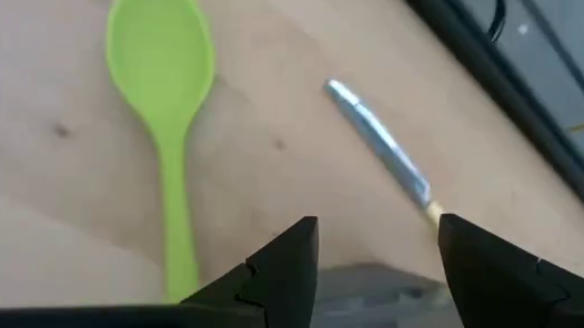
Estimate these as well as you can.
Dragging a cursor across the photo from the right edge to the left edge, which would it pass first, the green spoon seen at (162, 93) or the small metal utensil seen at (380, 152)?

the small metal utensil

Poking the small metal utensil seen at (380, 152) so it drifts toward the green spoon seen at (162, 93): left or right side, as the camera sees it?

right

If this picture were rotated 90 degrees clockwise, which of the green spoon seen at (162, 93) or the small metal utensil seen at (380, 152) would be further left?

the small metal utensil

